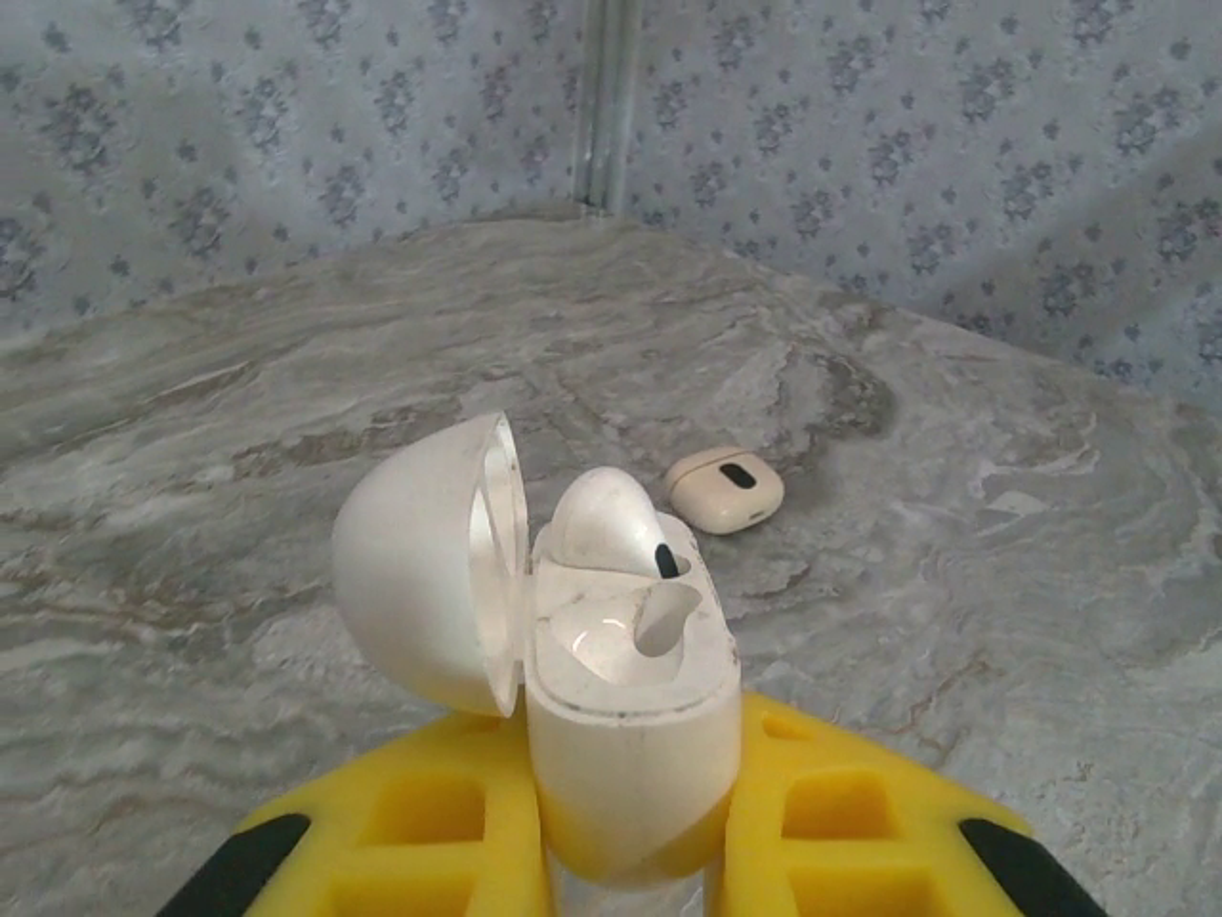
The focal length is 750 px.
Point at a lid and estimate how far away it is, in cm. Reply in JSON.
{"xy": [430, 533], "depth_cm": 6.1}
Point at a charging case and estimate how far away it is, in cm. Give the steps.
Location: (596, 625)
Endpoints: (395, 454), (726, 801)
Span in pixels = sqrt((726 - 395)^2 + (801 - 454)^2) = 480 px
Physical span ≈ 4.2 cm
Depth = focal length * physical span / span in pixels = 750 * 4.2 / 480 = 6.6 cm
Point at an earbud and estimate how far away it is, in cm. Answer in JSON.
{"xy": [604, 524], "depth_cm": 7.5}
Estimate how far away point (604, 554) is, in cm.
7.5
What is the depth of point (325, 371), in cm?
42.9
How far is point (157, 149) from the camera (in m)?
0.465
